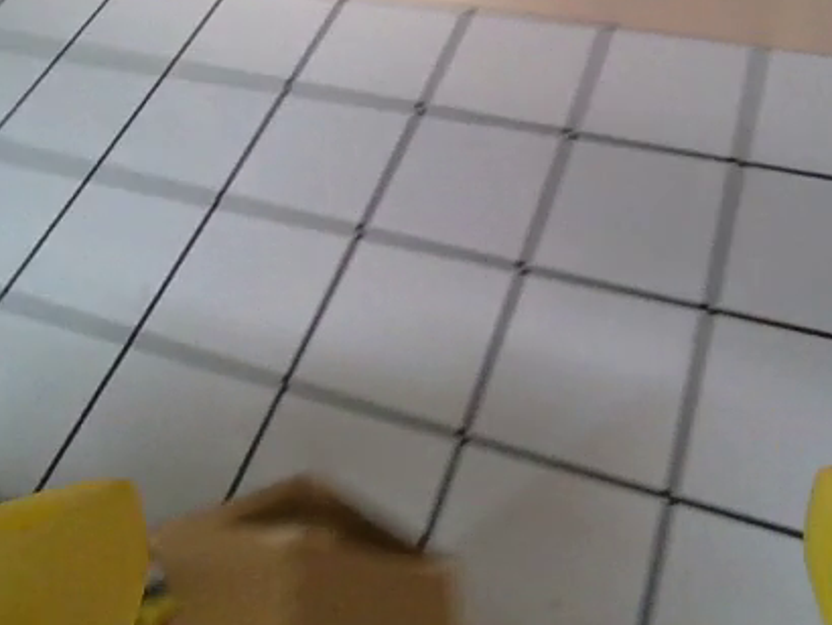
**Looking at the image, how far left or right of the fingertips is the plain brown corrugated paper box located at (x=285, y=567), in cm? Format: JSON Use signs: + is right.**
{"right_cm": -4.3}

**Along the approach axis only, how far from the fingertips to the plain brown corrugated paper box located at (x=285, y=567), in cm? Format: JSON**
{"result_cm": 6.5}

